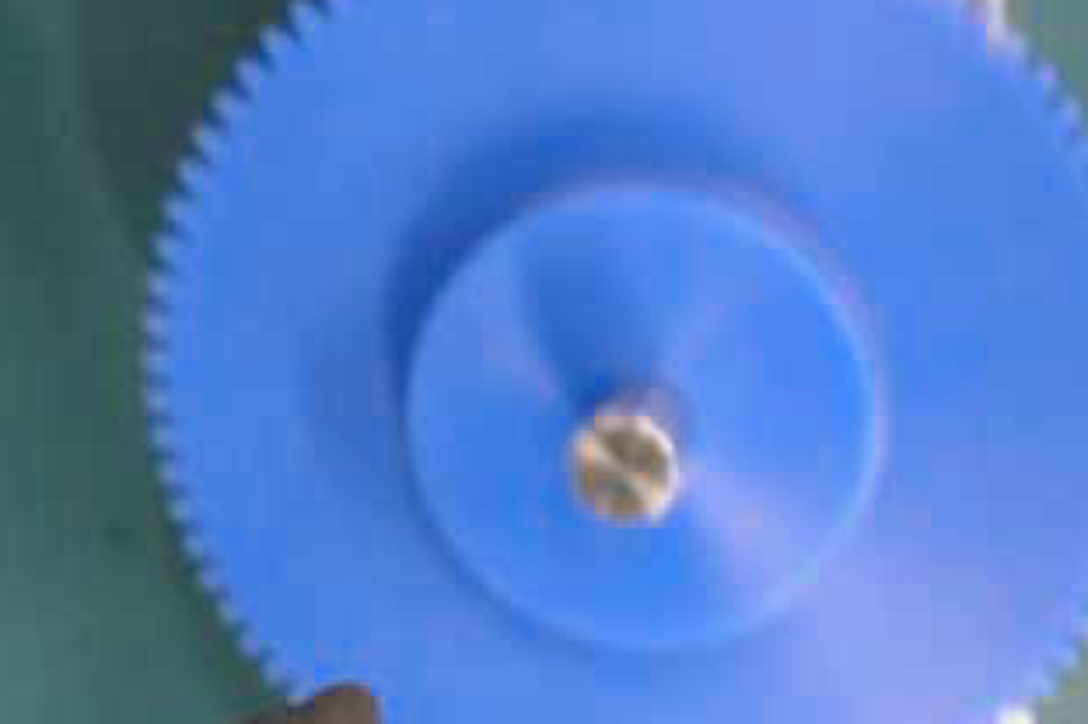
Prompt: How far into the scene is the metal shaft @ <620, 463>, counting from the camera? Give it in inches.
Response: 9.3 in.

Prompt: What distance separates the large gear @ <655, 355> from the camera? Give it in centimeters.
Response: The depth is 24.8 cm.

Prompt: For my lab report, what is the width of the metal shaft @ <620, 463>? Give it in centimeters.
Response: Just about 1.1 cm.

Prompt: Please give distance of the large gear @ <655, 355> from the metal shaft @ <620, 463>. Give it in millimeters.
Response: About 19 mm apart.

